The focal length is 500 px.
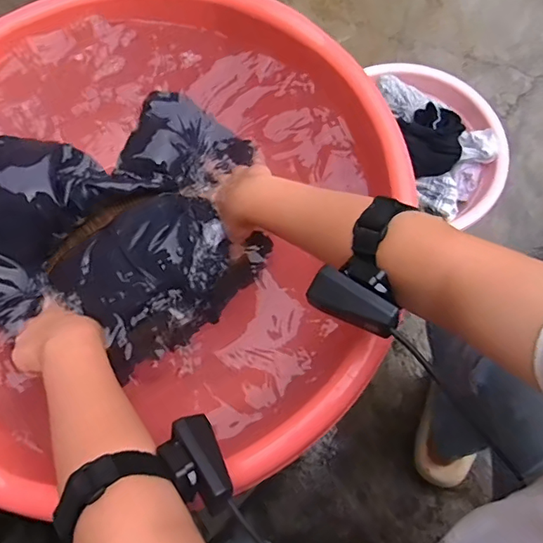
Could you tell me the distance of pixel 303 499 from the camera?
31.96 inches

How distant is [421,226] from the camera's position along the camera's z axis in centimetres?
36.6

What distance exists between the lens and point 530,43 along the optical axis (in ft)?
3.53

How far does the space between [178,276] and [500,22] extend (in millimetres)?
1006

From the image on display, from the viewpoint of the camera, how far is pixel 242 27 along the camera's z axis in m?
0.58

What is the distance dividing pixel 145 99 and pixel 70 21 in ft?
0.42

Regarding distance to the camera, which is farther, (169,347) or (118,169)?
(118,169)

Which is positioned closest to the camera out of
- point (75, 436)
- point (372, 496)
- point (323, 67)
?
point (75, 436)

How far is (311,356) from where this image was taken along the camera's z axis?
1.627 ft

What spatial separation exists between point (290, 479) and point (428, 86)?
75.8cm

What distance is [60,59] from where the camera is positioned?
1.950 ft

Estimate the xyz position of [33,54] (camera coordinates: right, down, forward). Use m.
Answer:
(-0.285, -0.260, 0.588)

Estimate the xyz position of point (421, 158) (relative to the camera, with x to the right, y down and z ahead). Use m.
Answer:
(0.250, -0.189, 0.816)

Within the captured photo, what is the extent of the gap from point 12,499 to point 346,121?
48.5 centimetres

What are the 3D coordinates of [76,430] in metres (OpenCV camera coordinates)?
(-0.148, 0.121, 0.387)

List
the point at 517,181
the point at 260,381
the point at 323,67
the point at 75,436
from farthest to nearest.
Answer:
the point at 517,181, the point at 323,67, the point at 260,381, the point at 75,436

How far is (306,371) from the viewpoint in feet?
1.62

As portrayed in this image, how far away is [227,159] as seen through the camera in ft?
1.99

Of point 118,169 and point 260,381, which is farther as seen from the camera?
point 118,169

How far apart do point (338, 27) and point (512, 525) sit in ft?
3.48

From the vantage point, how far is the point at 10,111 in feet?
1.85

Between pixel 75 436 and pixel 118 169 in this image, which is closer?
pixel 75 436

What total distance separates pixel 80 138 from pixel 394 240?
39.4 cm
